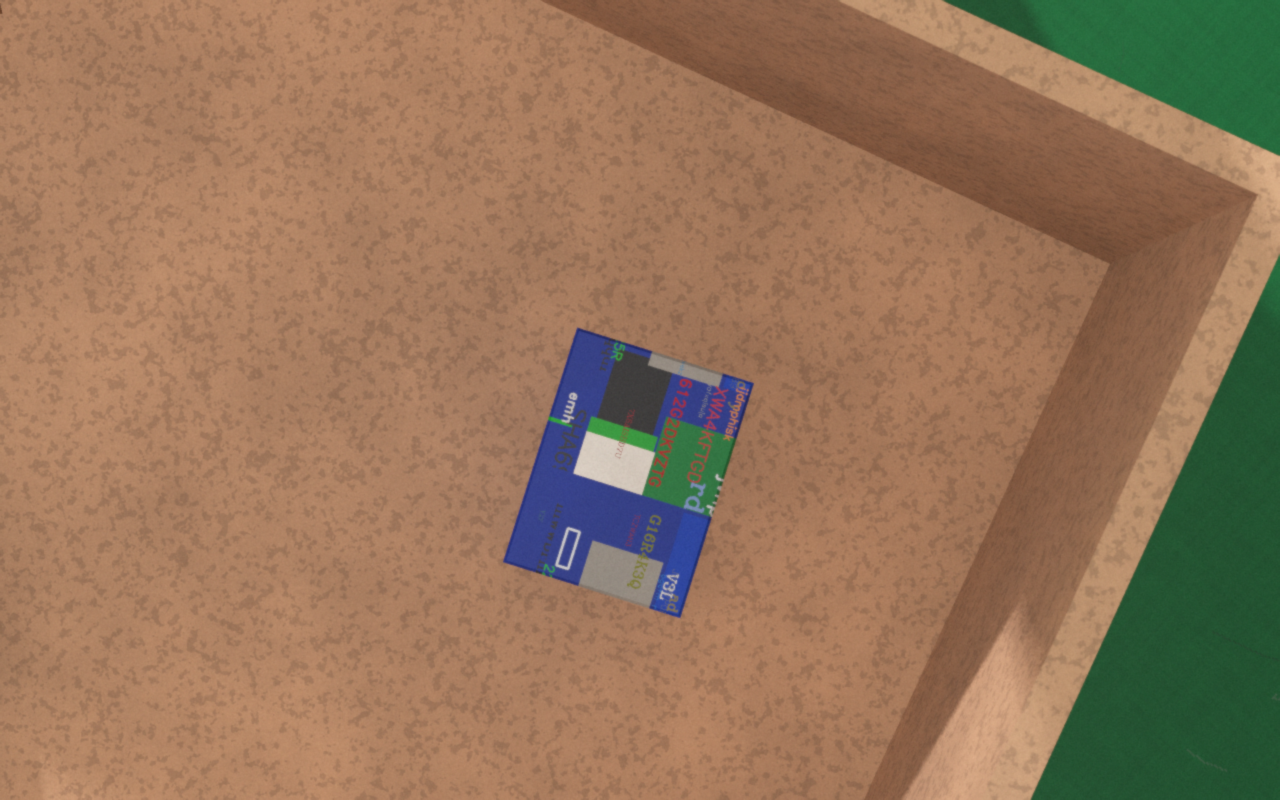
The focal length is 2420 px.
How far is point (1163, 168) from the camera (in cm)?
54.9
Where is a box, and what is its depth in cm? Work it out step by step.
Position in the image: (628, 472)
Edges: (591, 589), (665, 355)
Size in the image = sqrt((665 - 591)^2 + (589 - 355)^2) = 245 px
Real size: about 6.5 cm
Depth = focal length * real size / size in the image = 2420 * 6.5 / 245 = 64.2 cm
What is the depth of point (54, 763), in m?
0.693
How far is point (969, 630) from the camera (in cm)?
64.6
